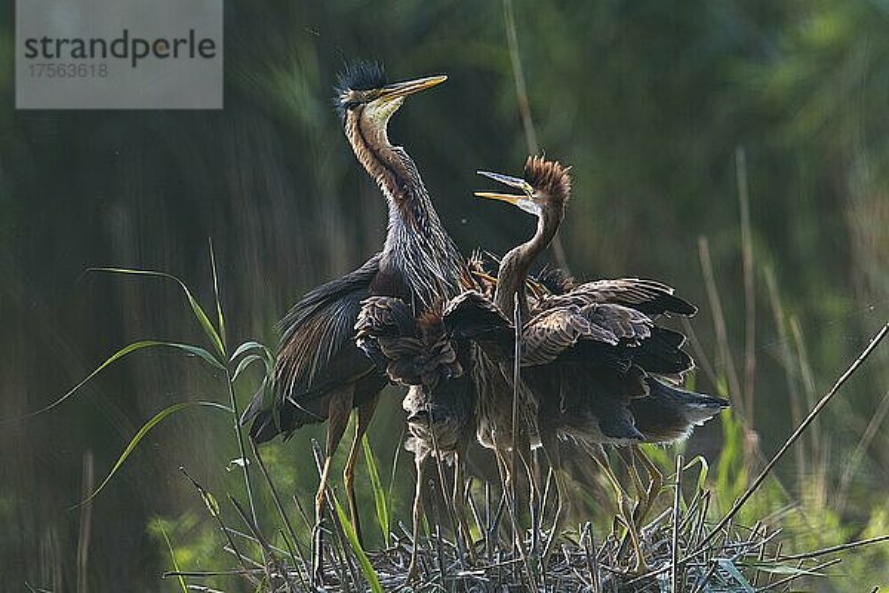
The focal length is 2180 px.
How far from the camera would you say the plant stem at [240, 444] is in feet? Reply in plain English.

The depth of the plant stem at [240, 444] is 11.8 ft.

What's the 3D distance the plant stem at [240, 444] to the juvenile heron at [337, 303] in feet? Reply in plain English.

Between the plant stem at [240, 444] and the juvenile heron at [337, 303], the distance is 1.0 ft.

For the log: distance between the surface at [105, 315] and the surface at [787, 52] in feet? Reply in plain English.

The 3D distance between the surface at [105, 315] and the surface at [787, 52] comes to 4.5 ft.

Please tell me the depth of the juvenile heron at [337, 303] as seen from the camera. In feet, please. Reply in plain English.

The juvenile heron at [337, 303] has a depth from the camera of 12.3 ft.

